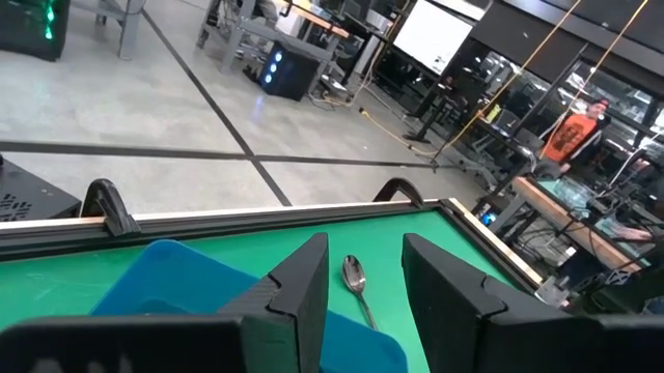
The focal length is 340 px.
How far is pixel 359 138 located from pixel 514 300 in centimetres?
350.9

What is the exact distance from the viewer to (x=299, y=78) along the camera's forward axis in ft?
10.771

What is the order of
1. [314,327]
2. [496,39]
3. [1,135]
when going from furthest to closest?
[496,39] > [1,135] > [314,327]

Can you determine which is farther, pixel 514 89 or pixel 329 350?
pixel 514 89

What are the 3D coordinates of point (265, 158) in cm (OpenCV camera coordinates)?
(-47.3, -21.4, 226.4)

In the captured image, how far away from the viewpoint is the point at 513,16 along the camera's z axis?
440.3cm

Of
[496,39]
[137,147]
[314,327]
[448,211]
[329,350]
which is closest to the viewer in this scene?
[314,327]

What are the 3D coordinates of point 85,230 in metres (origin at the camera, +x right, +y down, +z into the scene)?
(-0.238, 0.039, 0.317)

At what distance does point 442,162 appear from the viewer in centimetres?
435.0

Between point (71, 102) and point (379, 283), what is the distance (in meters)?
1.981

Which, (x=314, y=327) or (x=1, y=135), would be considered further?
(x=1, y=135)

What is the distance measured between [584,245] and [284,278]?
202.1 cm

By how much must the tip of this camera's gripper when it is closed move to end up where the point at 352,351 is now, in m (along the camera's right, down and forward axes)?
(0.007, 0.147, 0.234)

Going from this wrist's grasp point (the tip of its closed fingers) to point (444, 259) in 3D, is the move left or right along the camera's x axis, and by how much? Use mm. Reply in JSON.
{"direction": "right", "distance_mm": 17}

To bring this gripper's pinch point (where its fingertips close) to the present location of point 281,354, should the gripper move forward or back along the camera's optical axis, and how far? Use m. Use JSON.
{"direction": "back", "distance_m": 0.060}

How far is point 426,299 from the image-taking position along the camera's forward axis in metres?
0.085

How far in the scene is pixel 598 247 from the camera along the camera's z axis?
63.21 inches

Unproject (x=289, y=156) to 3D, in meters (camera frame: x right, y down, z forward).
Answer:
(-0.332, -0.240, 2.460)

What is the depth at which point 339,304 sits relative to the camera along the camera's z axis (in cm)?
42.6

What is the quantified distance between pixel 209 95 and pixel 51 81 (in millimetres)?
976

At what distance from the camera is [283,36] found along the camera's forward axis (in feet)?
10.456

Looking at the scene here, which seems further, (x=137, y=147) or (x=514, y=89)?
(x=514, y=89)

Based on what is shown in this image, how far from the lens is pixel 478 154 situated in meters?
4.541

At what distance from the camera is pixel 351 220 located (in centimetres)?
59.9

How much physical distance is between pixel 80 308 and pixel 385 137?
12.721 ft

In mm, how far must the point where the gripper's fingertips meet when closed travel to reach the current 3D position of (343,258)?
404

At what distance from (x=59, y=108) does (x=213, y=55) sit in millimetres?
1903
